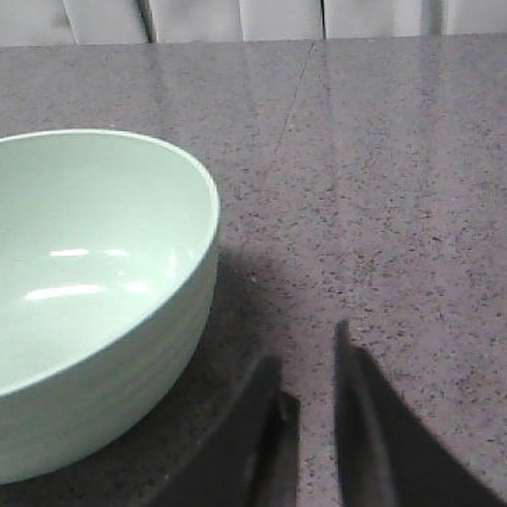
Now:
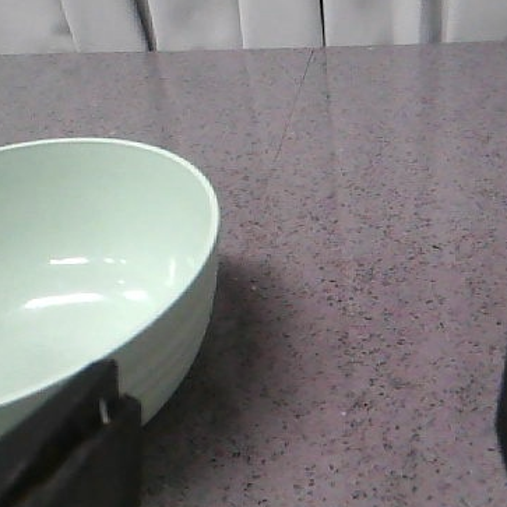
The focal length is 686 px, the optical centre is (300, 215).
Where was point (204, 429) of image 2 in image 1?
[205, 420]
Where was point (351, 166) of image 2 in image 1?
[351, 159]
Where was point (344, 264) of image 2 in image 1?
[344, 256]
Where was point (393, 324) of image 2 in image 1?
[393, 316]
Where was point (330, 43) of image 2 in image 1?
[330, 36]
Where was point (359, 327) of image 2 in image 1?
[359, 319]
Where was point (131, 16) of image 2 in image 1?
[131, 8]
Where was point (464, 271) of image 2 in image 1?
[464, 263]
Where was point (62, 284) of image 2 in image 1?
[62, 276]
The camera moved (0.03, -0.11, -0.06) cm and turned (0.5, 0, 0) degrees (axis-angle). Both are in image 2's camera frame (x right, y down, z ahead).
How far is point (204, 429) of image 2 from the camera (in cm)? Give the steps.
Match in image 1: (205, 420)
Lens distortion: small
Without the rotation = (205, 420) rotated by (-0.5, 0, 0) degrees = (205, 427)
Parallax in y = 427 - 429 = -2 px, too small to triangulate
Depth by eye ~ 32.9 cm
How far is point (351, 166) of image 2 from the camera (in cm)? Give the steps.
Match in image 1: (351, 159)
Lens distortion: small
Without the rotation = (351, 159) rotated by (-0.5, 0, 0) degrees = (351, 165)
Parallax in y = 165 - 166 = -1 px, too small to triangulate
Depth by eye ~ 52.4 cm
